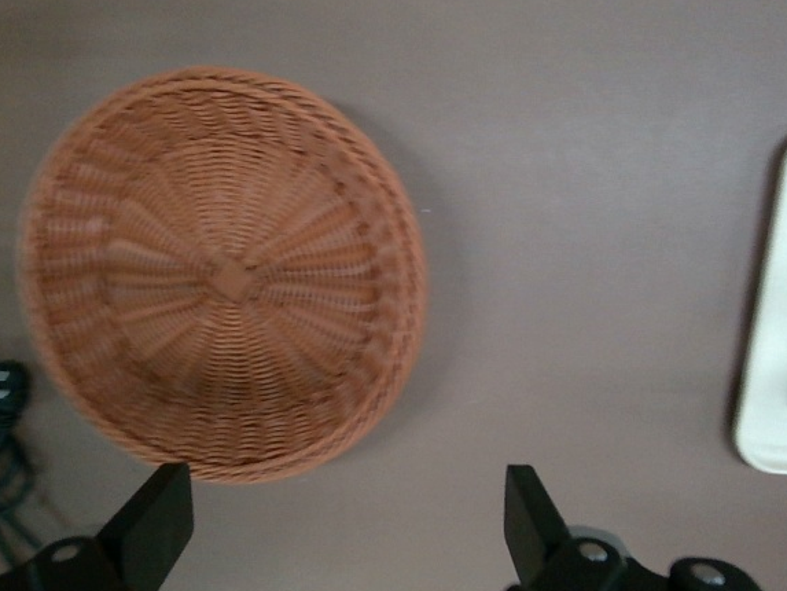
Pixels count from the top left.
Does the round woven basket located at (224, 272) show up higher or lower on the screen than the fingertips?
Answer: higher
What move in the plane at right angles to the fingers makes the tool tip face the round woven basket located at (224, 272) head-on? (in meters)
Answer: 0.114 to the left; 0.032 up
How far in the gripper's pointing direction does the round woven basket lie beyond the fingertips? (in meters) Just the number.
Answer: 0.250
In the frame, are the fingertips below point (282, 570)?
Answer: no
